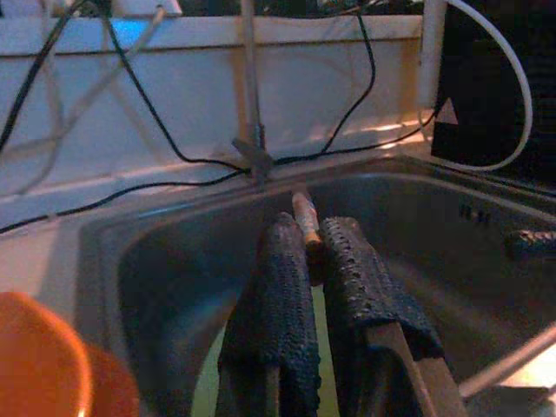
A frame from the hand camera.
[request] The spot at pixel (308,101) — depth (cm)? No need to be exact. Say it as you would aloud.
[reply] Sixty-two centimetres.
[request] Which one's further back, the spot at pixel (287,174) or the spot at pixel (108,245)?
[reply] The spot at pixel (287,174).
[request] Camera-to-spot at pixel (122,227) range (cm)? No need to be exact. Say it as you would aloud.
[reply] Forty-four centimetres.
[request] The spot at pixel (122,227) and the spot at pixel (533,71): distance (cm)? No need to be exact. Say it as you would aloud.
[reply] Fifty-five centimetres.
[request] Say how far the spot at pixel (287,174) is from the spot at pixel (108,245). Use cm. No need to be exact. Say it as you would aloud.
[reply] Twenty-eight centimetres.
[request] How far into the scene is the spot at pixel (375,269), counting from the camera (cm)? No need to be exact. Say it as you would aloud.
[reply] Seven centimetres.
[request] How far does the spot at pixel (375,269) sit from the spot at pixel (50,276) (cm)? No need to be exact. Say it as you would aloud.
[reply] Thirty-eight centimetres.
